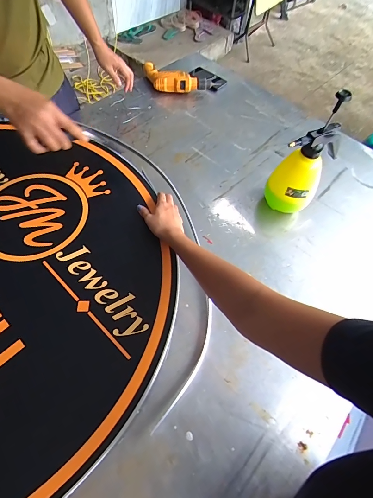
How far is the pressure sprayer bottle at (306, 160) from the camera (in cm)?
74.9
